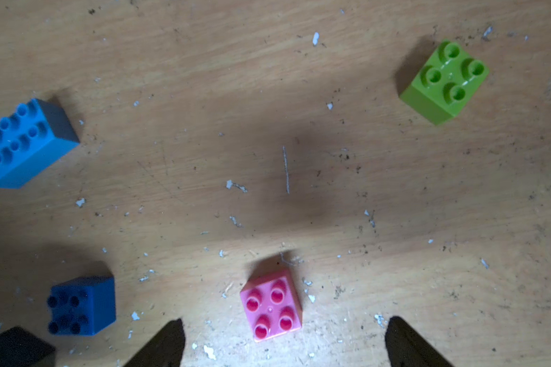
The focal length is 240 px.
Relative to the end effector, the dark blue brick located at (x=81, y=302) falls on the left.
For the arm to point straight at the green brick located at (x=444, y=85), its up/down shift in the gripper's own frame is 0.08 m up.
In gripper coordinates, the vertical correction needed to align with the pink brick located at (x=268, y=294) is 0.03 m down.
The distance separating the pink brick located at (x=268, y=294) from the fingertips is 0.05 m.
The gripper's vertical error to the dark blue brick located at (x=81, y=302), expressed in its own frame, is 0.04 m down.
